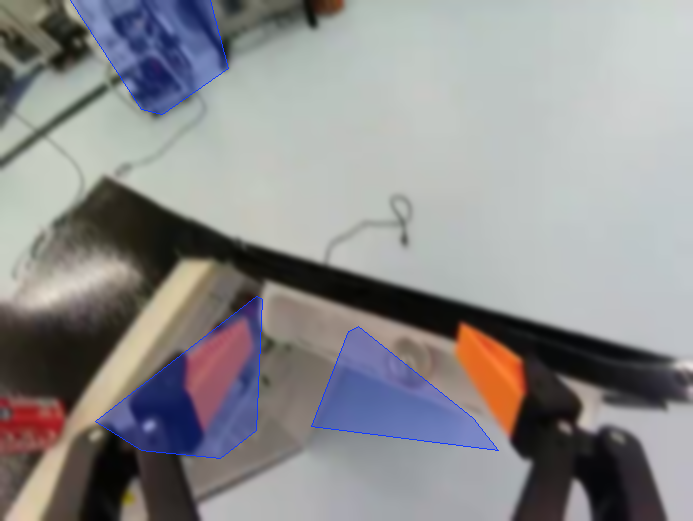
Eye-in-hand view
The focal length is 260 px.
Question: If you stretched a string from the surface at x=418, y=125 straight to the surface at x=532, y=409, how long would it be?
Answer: ~163.6 centimetres

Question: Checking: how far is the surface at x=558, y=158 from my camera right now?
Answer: ~115.9 centimetres

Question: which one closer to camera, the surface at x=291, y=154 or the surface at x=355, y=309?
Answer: The surface at x=355, y=309

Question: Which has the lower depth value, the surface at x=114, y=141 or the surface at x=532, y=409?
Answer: The surface at x=532, y=409

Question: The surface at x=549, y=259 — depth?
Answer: ~99.8 centimetres

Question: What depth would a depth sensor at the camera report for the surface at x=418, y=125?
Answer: ~145.0 centimetres

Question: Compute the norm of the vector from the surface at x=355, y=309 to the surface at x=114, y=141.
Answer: ~319.9 centimetres

